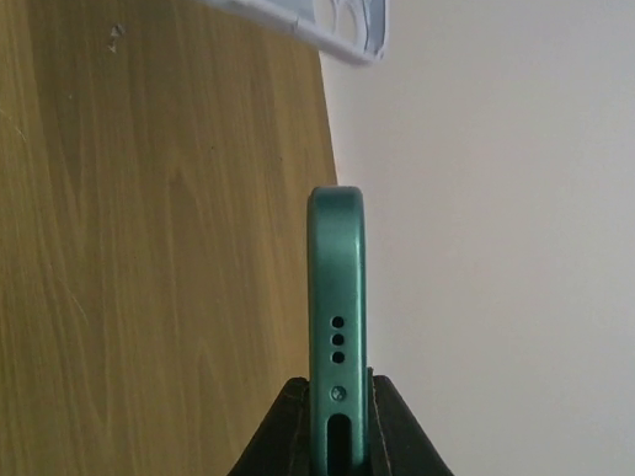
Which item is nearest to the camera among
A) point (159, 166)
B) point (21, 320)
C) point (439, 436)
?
point (21, 320)

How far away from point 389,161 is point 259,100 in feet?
0.55

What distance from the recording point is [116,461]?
0.23 m

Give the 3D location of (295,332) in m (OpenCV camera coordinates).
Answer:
(-0.017, 0.076, 0.386)

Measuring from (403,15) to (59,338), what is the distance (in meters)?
0.43

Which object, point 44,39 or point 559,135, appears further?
point 559,135

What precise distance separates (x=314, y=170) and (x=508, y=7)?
233mm

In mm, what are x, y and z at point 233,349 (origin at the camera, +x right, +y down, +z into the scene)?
(-55, 73, 316)

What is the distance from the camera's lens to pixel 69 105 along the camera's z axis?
0.23 m

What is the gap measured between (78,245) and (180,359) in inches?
3.42

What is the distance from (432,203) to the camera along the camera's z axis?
47.8cm

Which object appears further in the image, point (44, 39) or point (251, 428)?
point (251, 428)

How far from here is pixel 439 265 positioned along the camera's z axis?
47.8cm

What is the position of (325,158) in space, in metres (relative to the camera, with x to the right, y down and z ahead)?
(0.008, -0.078, 0.474)

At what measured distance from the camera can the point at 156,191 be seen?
0.28m

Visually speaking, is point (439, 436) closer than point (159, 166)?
No

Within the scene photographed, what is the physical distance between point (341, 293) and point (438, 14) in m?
0.47

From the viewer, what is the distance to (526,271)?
0.44 meters

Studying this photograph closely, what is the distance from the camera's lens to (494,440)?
464 mm

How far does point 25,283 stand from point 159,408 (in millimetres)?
97

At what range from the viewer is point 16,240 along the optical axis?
204 mm

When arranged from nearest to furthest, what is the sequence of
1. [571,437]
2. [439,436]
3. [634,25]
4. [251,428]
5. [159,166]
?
[159,166] < [251,428] < [634,25] < [571,437] < [439,436]

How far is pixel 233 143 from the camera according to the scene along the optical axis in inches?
13.63
